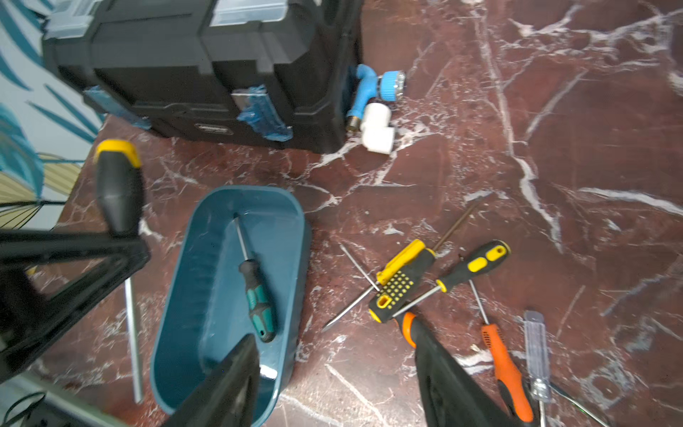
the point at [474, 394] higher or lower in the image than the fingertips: lower
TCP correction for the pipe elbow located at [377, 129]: 5.4 cm to the right and 3.4 cm up
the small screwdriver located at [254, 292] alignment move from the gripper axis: 10.5 cm to the left and 13.7 cm down
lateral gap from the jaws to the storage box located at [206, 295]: 18.5 cm to the left
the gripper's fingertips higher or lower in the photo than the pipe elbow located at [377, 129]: lower
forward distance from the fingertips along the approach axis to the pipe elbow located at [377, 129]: 27.3 cm
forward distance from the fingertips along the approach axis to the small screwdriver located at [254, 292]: 16.8 cm
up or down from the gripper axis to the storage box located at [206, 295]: down
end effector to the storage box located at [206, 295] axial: 19.0 cm
